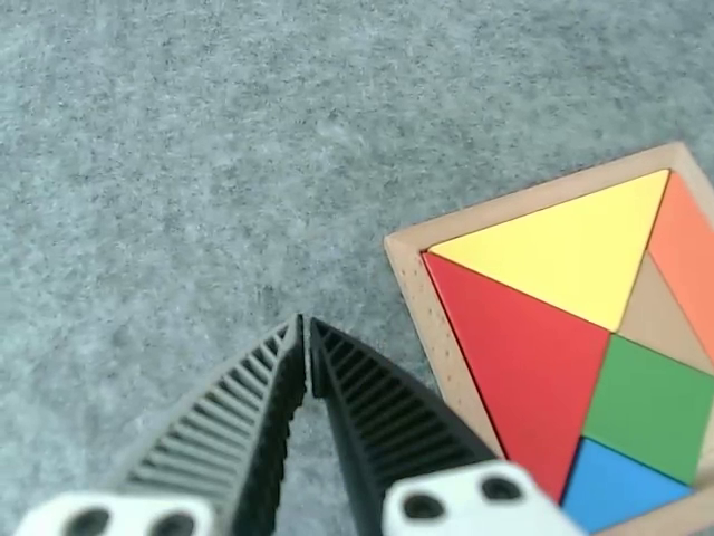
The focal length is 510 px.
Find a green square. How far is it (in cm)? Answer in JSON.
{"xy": [653, 408], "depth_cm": 16.1}
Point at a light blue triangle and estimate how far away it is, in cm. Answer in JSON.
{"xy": [618, 486], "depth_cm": 15.4}
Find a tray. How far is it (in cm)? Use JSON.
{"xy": [407, 279], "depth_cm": 17.3}
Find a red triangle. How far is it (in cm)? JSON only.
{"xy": [512, 369], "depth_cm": 16.4}
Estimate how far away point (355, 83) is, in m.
0.203
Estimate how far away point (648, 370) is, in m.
0.165
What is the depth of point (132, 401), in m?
0.162
